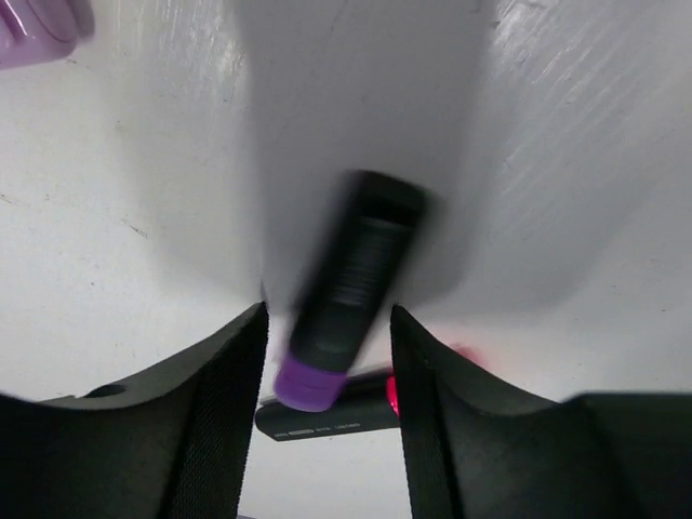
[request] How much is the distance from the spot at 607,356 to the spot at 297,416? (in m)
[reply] Roughly 0.127 meters in a straight line.
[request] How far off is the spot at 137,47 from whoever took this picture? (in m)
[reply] The camera is 0.090 meters from the spot at 137,47.
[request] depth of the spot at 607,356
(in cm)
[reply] 15.5 centimeters or so.
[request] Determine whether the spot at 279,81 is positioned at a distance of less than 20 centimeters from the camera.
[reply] Yep.
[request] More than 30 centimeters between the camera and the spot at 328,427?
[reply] Nope.
